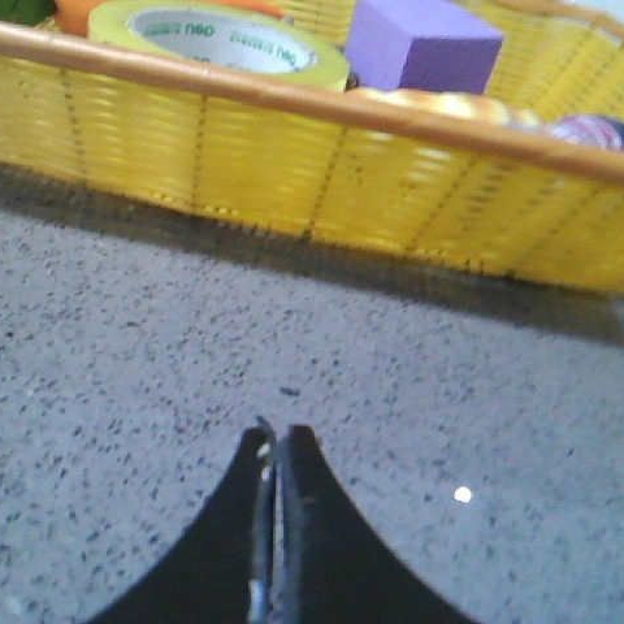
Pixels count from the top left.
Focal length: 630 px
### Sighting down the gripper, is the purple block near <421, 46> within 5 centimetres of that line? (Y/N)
N.

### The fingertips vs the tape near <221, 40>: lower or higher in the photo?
Lower.

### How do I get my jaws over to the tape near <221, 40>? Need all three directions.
Left 2.5 centimetres, up 7.9 centimetres, forward 23.9 centimetres.

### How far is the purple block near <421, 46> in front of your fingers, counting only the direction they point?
Roughly 25.7 centimetres.

